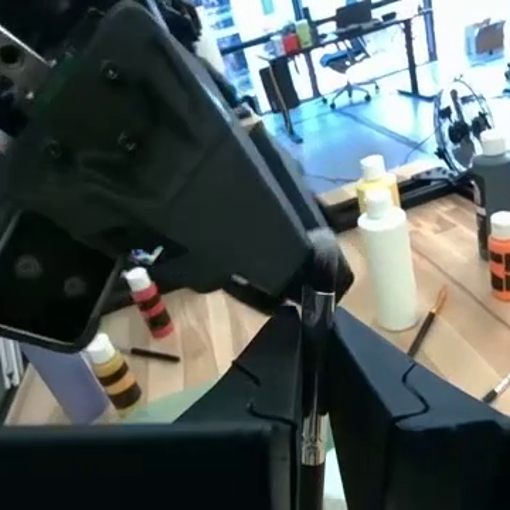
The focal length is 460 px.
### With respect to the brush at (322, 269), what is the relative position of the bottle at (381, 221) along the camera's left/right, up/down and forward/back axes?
Right 9.8 cm, up 3.3 cm, forward 37.6 cm

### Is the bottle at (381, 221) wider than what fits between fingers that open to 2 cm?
Yep

